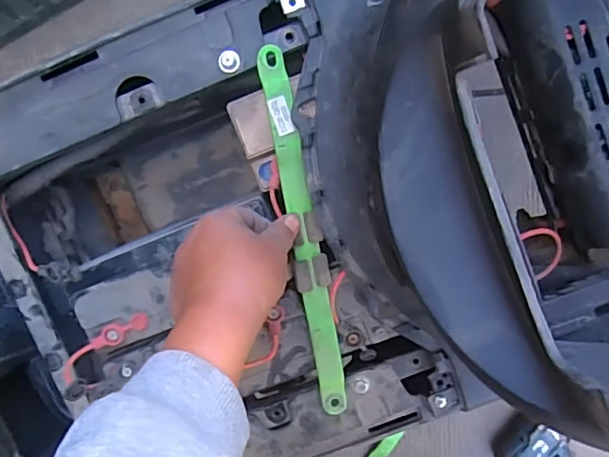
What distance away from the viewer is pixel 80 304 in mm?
431

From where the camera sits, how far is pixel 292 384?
44.0 cm

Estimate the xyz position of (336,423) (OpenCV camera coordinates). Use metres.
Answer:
(0.027, 0.162, 0.442)

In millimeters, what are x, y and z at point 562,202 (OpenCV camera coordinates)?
(214, -22, 443)

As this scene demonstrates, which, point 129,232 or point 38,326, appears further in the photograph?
point 129,232

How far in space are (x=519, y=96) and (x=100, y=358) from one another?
1.322ft

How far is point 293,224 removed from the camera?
0.40 metres

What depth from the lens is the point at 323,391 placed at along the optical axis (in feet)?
1.40

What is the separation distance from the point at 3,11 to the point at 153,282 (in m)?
0.42

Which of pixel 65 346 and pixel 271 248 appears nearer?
pixel 271 248

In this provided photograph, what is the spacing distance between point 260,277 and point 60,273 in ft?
0.64

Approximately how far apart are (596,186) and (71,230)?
0.52 meters

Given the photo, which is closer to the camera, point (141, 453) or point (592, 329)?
point (141, 453)

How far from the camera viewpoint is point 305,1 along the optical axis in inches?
15.24

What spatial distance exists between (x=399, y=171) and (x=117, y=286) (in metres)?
0.29

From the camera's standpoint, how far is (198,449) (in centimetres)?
23.2

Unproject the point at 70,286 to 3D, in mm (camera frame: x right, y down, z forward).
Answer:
(-189, 46, 430)

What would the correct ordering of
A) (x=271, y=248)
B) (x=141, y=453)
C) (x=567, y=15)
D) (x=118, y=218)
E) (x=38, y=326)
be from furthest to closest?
(x=118, y=218), (x=38, y=326), (x=567, y=15), (x=271, y=248), (x=141, y=453)

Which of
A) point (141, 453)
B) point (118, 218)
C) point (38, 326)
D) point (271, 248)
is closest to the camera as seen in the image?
point (141, 453)

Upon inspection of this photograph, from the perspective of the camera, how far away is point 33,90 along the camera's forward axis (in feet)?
1.38

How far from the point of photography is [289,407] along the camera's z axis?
17.42 inches

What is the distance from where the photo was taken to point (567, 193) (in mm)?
426

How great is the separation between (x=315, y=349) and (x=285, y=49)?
0.23 meters
